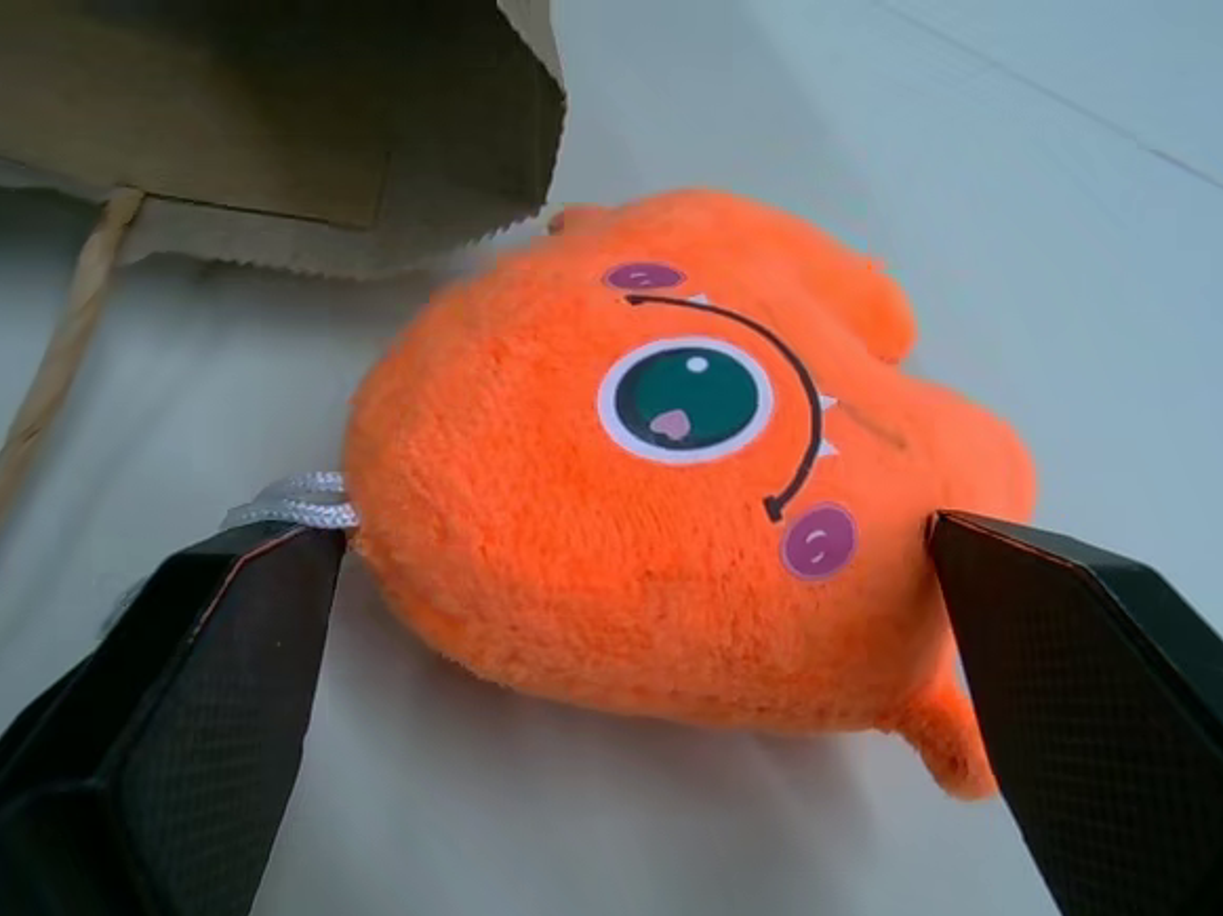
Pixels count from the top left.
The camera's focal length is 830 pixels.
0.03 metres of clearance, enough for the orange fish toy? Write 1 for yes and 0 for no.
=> 0
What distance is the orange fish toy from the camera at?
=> 0.096 metres
